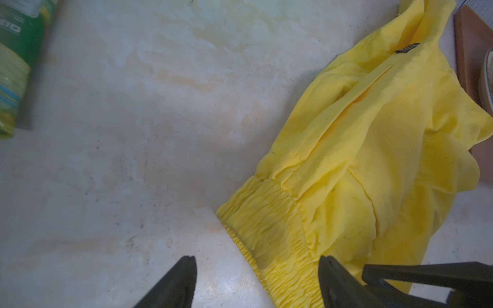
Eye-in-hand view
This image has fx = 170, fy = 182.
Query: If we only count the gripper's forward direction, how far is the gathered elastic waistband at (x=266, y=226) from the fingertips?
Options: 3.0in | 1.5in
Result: 1.5in
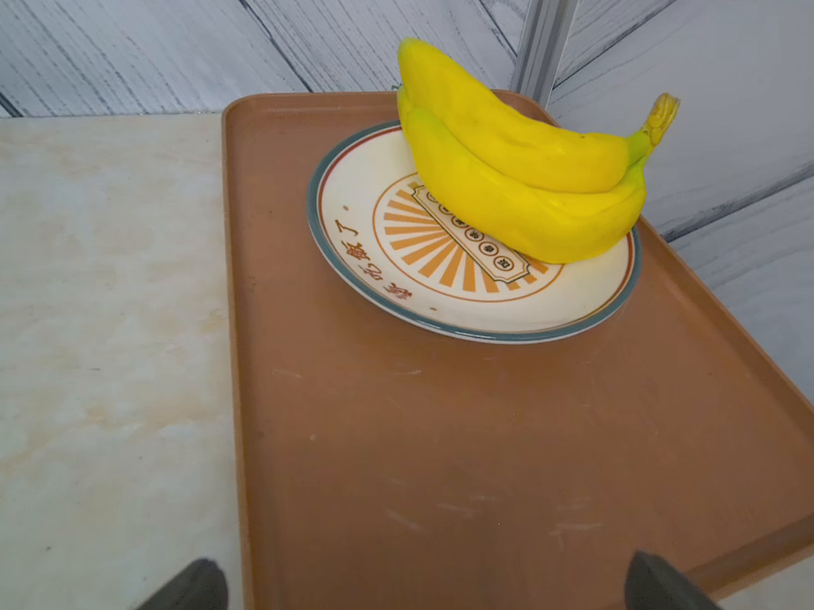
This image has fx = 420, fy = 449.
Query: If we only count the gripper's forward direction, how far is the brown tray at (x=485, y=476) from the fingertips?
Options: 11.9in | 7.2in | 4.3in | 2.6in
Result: 2.6in
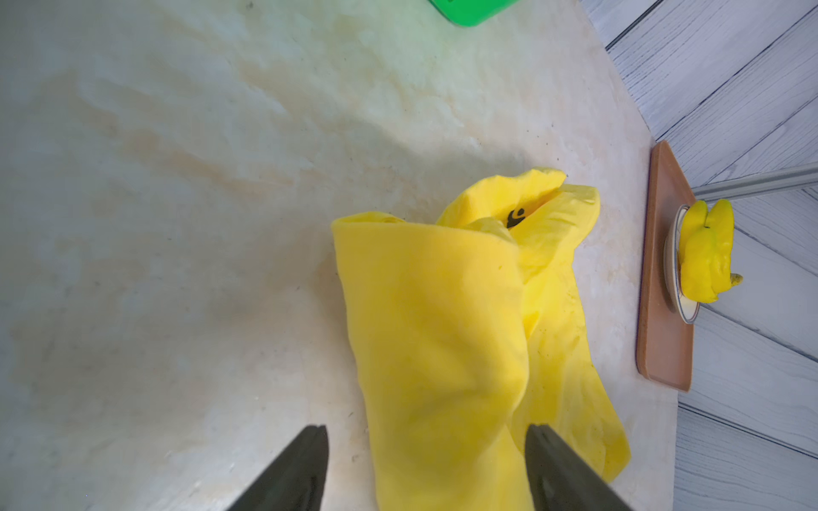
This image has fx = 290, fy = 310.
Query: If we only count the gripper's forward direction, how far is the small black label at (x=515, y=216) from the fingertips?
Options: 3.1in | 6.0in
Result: 6.0in
